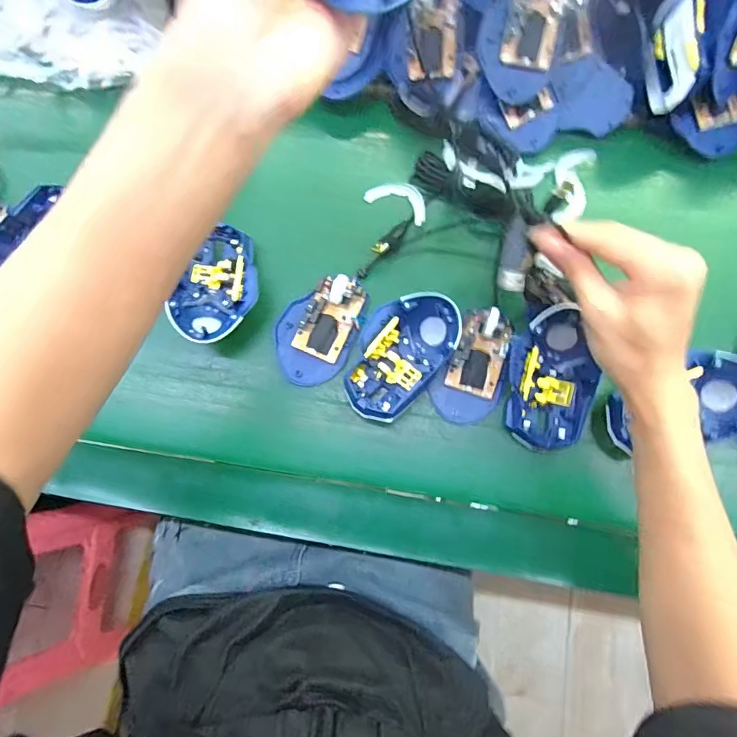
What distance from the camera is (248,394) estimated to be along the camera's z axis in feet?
1.43

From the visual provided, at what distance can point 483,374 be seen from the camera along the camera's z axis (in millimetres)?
423

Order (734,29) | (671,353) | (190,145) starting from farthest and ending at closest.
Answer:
(734,29), (671,353), (190,145)

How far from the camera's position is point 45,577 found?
106.5cm

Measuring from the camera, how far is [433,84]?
0.45 metres

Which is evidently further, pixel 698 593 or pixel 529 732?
pixel 529 732

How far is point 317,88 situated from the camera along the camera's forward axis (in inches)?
8.38

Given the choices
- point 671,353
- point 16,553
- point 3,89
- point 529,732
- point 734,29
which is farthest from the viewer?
point 529,732

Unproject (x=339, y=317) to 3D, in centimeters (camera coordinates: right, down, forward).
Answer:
(-2.7, -4.7, 43.6)

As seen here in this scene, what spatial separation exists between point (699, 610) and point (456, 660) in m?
0.21

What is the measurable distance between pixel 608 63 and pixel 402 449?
1.353ft

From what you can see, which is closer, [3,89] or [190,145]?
[190,145]

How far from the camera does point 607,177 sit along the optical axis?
0.50m

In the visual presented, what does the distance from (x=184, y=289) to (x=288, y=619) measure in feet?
1.02

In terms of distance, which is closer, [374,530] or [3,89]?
[374,530]

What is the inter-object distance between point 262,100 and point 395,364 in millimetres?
258

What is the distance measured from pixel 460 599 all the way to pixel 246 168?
482mm

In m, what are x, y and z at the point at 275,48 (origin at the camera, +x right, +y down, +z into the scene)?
(-0.038, -0.131, 0.191)

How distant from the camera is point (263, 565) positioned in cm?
46.0

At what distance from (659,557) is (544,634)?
2.902 feet

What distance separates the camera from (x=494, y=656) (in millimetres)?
1038

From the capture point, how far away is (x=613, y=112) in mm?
454

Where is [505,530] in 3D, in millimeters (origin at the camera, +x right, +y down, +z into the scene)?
(119, 141, 406)
